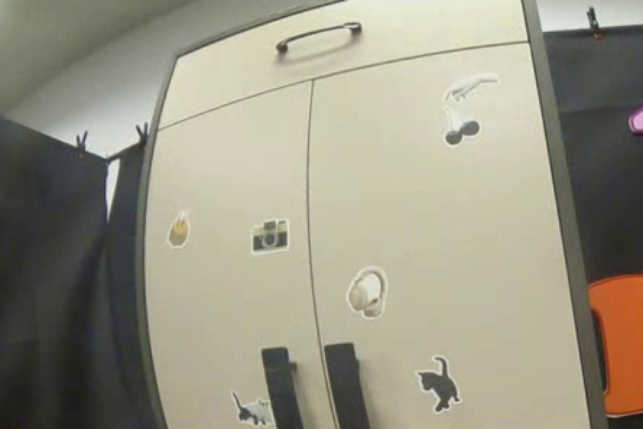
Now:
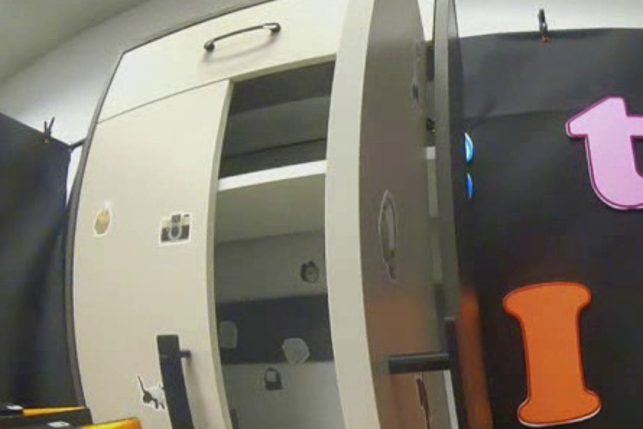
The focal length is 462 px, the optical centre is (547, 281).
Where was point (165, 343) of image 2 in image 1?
[271, 356]
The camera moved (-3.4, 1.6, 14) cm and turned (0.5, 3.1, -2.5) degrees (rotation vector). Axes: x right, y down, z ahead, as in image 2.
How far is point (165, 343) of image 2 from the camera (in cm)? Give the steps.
In image 1: (271, 356)
Lens distortion: too large to triangulate
Estimated depth ≈ 20.3 cm
